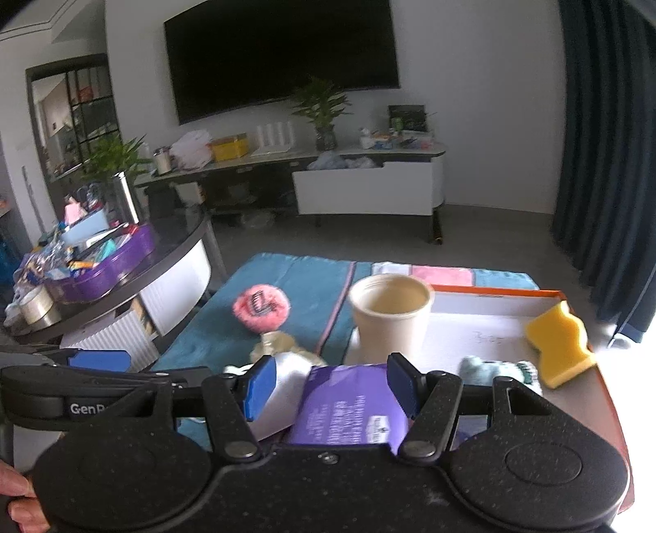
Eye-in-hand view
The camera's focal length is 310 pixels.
<question>Compared with panning right, does panning the camera left carry more or less chance of the orange-rimmed white box at (472, 321) blocking the middle of the view?</question>
<answer>less</answer>
<question>If an ultrasonic sensor beside the lens pinged both, which echo would return first: the pink plush ball or the purple facial tissue pack?</question>
<answer>the purple facial tissue pack</answer>
<question>By the rule that equal-sized things look smaller with distance, which of two equal-sized objects at these positions would seem smallest, the pink plush ball or the purple facial tissue pack?</question>
<answer>the pink plush ball</answer>
